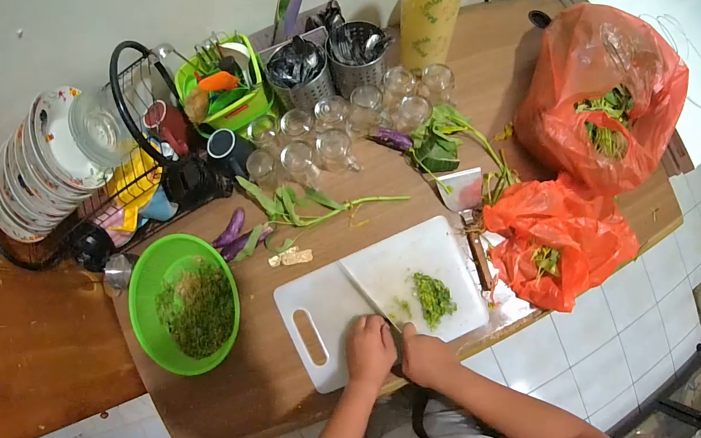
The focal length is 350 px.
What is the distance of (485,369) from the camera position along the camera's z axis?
126.4cm

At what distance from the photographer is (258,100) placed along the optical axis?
63.7cm

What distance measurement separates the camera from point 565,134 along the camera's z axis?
49.7cm

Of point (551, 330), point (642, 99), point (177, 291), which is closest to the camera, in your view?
point (642, 99)

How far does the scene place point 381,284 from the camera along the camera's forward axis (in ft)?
2.153

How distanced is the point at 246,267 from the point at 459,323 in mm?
435

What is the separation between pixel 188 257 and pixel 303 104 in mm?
393

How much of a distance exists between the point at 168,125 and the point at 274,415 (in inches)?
25.26

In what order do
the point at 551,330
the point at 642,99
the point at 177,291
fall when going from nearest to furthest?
the point at 642,99 → the point at 177,291 → the point at 551,330

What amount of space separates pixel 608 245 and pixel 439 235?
0.329m

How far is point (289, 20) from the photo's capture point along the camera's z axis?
1.777 ft

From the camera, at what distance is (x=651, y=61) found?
46.1cm

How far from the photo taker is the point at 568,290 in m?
0.529

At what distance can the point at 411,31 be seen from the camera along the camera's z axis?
0.575 metres

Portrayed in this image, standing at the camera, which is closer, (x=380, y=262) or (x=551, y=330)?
(x=380, y=262)

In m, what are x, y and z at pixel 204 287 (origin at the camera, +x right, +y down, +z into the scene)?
(-0.305, 0.134, 0.674)

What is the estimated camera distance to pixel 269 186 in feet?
2.325

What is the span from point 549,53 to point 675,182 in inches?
58.20

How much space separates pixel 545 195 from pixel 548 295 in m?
0.191

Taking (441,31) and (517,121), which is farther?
(517,121)

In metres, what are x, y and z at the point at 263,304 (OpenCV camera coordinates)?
(-0.176, 0.167, 0.675)

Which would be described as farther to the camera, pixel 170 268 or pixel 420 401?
pixel 170 268

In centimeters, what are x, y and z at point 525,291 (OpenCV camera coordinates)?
(33.6, 13.8, 61.1)
